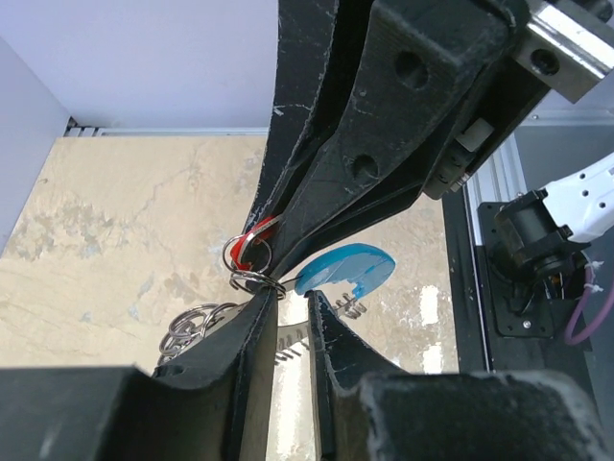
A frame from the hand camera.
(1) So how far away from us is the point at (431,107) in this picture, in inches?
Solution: About 3.0 inches
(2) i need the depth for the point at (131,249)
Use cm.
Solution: About 58.5 centimeters
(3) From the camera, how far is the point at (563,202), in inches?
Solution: About 14.9 inches
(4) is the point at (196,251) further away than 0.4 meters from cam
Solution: Yes
